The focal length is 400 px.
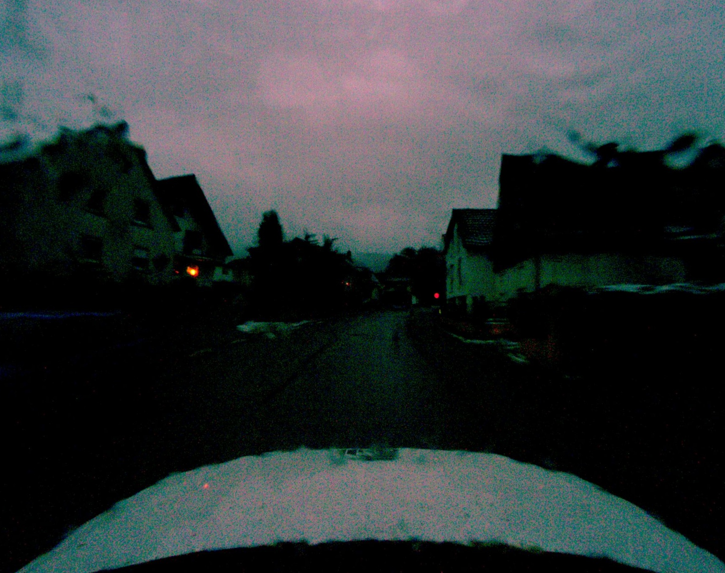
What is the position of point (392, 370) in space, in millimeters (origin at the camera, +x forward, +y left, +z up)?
(8517, -637, -1765)

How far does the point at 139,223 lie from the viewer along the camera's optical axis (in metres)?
22.6

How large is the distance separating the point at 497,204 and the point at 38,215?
74.9ft

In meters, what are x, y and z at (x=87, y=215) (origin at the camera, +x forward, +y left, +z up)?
(19.64, 13.33, 3.39)

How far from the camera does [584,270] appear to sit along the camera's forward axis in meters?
17.6

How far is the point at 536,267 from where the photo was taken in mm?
17864

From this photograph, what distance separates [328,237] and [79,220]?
95.1ft

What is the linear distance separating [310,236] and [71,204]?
1039 inches

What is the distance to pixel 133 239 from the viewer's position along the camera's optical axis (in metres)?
21.9

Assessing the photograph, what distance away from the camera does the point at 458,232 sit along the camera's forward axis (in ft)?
106

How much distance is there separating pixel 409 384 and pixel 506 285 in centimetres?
1713

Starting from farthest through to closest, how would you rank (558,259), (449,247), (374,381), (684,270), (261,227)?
(261,227) > (449,247) > (558,259) > (684,270) > (374,381)

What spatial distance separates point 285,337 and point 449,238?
22.2 meters

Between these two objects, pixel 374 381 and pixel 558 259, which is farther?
pixel 558 259

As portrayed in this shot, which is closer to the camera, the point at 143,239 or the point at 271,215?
the point at 143,239

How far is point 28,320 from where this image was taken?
4422mm

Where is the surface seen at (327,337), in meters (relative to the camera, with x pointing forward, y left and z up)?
(16.49, 1.43, -2.08)

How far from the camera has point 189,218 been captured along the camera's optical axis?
38435mm

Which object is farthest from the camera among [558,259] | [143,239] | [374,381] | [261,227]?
[261,227]

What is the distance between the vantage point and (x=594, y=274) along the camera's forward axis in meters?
17.5

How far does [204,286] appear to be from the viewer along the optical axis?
39945mm

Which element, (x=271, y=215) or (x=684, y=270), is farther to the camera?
(x=271, y=215)

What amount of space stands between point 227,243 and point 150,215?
17.7 meters
